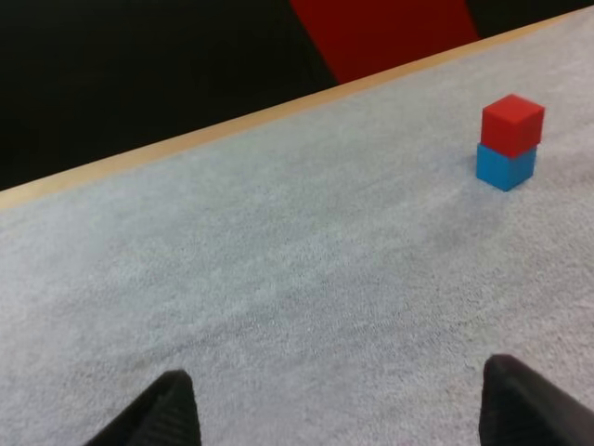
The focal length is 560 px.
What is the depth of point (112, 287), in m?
0.524
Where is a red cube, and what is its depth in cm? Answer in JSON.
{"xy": [512, 120], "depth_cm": 48.0}
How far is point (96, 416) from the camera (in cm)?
41.5
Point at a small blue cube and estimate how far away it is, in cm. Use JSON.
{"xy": [504, 172], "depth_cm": 51.8}
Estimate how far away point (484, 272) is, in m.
0.462
